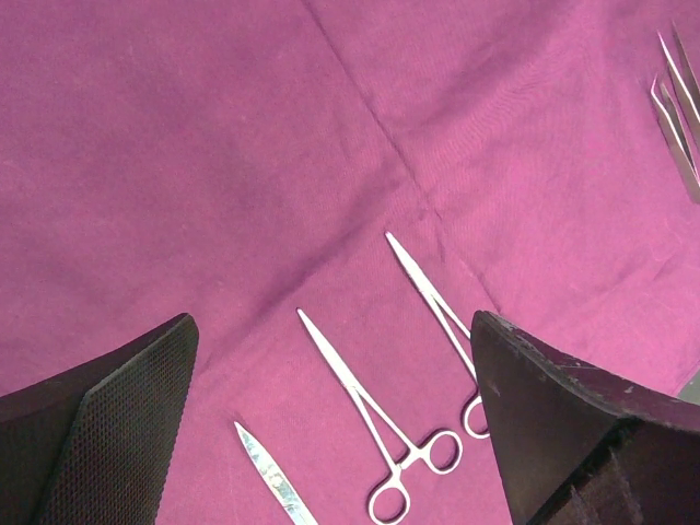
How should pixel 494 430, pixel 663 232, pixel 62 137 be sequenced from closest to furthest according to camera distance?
pixel 494 430 → pixel 62 137 → pixel 663 232

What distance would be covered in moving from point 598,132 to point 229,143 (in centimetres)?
25.7

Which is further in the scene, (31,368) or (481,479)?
(481,479)

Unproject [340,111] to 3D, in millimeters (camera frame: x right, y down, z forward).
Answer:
(-5, -82, 256)

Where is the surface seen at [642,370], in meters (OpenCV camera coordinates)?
(0.235, 0.087, 0.385)

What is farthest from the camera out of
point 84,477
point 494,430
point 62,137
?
point 62,137

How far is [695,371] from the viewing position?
1.347 ft

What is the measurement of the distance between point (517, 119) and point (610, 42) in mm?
98

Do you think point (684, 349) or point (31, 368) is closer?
point (31, 368)

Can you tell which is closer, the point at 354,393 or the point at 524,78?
the point at 354,393

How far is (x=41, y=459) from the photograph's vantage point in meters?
0.07

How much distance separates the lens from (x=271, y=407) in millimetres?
259

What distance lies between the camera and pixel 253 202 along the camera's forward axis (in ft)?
0.80

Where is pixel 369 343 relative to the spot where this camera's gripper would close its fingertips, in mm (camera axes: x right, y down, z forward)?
(16, 29, 130)

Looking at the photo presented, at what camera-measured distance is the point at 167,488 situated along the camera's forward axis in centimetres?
24.1

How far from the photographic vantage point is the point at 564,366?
99 mm

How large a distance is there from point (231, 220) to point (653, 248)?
32.5cm

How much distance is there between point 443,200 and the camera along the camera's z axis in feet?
0.95

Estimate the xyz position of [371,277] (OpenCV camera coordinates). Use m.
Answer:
(0.012, 0.009, 0.275)

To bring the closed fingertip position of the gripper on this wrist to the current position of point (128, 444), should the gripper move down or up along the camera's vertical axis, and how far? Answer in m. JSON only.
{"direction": "down", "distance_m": 0.019}

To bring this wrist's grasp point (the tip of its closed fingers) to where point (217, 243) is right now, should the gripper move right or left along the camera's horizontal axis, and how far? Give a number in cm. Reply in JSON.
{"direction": "left", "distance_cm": 6.2}

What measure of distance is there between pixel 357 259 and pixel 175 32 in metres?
0.15

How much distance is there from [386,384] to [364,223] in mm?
99

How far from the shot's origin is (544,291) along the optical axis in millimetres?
331

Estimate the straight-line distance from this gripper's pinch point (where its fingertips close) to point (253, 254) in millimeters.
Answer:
109

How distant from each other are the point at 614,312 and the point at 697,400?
0.14 metres

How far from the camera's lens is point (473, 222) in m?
0.30
